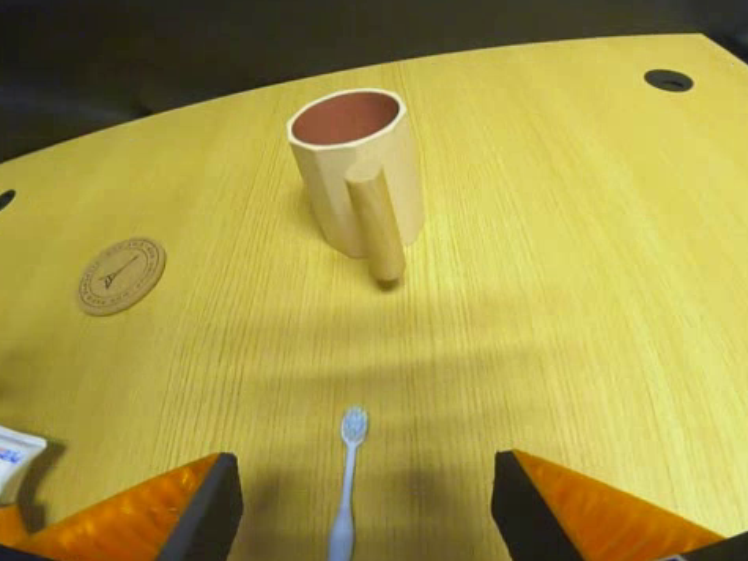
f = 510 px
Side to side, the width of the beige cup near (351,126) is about 0.074 metres.
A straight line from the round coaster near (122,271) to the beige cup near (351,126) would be 0.246 metres long.
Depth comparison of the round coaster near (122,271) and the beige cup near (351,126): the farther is the round coaster.
